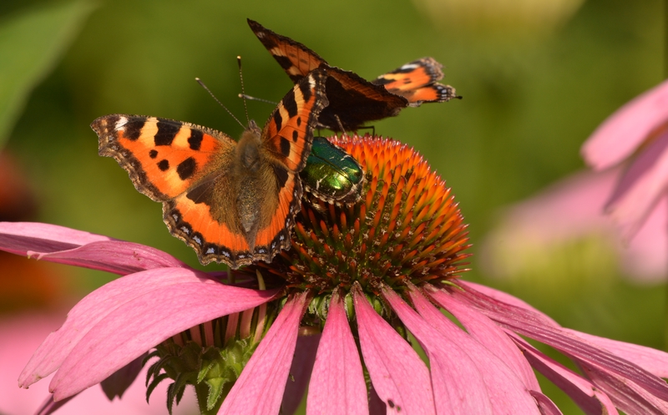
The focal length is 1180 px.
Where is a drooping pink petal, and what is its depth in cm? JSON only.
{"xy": [149, 325], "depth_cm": 20.7}
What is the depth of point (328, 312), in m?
0.231
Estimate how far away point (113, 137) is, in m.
0.239
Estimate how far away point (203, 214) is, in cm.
23.9
